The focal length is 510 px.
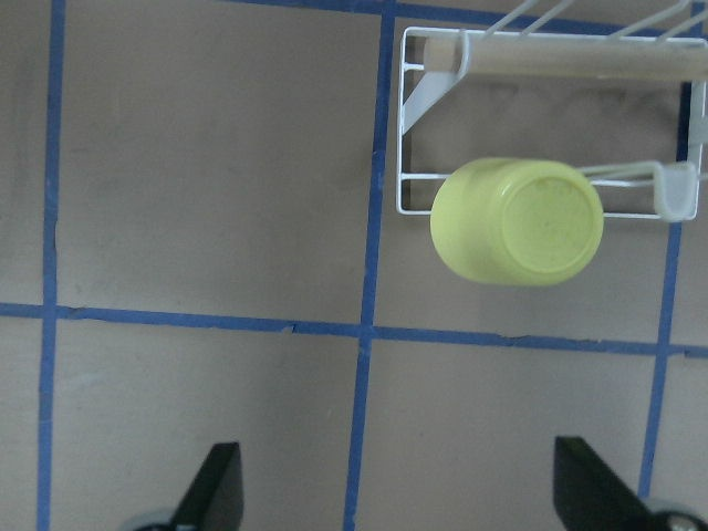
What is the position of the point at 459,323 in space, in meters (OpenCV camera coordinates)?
(0.080, 0.045, 0.400)

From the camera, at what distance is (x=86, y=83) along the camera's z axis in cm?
37.2

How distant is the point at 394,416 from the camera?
15.92 inches

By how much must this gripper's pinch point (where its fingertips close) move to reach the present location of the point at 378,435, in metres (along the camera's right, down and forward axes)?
(0.006, 0.076, 0.245)

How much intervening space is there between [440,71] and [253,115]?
0.201 meters

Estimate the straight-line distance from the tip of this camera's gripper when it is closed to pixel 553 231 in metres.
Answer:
0.131

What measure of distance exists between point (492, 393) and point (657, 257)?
0.549 feet

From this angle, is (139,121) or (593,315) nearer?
(139,121)

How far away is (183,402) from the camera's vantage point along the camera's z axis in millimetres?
396

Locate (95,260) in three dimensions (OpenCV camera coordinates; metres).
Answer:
(-0.194, -0.004, 0.383)

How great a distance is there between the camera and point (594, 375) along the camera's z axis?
408 mm

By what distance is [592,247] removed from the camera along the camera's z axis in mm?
238

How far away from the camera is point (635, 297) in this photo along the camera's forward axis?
40.4cm

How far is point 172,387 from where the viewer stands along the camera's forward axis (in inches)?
15.54

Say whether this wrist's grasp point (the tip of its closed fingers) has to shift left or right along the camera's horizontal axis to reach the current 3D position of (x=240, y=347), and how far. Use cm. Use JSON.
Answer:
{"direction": "left", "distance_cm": 10.0}

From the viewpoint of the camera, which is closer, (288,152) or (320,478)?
(288,152)

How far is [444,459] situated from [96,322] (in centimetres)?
28.9

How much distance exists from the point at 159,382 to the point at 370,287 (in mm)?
177

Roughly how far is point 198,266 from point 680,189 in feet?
1.017

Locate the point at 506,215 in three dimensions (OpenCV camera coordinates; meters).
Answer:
(0.068, -0.023, 0.233)

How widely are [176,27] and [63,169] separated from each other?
13.3 centimetres

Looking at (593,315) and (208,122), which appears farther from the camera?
(593,315)

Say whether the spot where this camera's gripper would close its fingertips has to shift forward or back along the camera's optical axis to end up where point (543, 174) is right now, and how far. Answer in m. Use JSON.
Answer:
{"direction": "forward", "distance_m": 0.073}

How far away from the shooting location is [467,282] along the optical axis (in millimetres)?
397

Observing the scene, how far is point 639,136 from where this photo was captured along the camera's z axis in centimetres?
39.1
